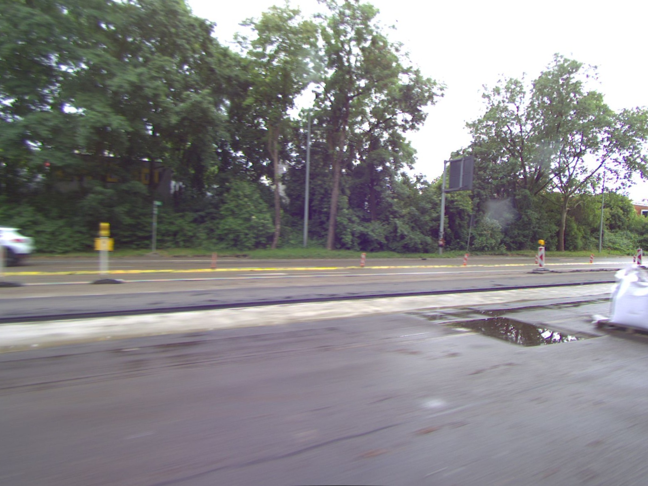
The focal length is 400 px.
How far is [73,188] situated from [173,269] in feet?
51.2

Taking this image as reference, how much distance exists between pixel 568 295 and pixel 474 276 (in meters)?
3.88

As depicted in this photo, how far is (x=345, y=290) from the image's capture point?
10255mm

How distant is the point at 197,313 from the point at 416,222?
86.9ft

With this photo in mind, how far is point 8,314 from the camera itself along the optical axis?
22.7ft

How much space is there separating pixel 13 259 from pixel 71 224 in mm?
4628

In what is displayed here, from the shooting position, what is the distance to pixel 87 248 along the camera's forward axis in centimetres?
2077

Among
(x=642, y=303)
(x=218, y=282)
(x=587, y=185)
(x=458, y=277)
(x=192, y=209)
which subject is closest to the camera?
(x=642, y=303)

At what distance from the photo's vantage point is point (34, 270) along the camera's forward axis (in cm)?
1287

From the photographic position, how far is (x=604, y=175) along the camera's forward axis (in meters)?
39.6

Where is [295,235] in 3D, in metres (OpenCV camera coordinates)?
(-1.94, -0.47, 27.29)

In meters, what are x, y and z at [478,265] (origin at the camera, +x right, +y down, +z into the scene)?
(8.10, 1.15, 20.53)

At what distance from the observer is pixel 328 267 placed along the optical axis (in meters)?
17.5

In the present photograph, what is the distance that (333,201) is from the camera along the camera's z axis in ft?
89.0

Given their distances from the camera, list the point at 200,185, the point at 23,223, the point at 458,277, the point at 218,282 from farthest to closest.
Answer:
the point at 200,185 → the point at 23,223 → the point at 458,277 → the point at 218,282

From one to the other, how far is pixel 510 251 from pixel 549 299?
28.1 m

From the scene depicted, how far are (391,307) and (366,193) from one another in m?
25.6

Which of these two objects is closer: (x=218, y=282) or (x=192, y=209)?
(x=218, y=282)

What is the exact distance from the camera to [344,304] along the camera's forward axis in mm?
9046

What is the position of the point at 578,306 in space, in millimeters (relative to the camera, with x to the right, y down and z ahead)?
(6224, 1495, 9449)

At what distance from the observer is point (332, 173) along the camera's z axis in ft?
89.5

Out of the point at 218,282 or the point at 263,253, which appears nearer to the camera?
the point at 218,282

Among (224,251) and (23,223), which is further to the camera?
(224,251)
